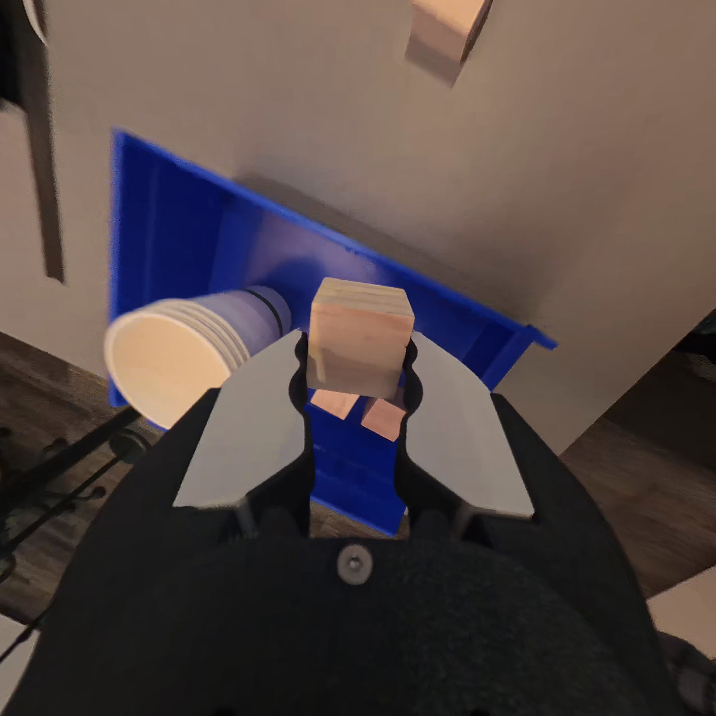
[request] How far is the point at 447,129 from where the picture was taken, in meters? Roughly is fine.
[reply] 0.22
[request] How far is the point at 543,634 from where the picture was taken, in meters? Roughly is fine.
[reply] 0.04
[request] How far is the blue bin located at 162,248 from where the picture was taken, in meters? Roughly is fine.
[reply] 0.23
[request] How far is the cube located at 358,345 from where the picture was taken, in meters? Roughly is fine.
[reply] 0.12
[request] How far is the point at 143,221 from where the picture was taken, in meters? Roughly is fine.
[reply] 0.21
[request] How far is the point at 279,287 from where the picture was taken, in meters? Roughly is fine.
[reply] 0.30
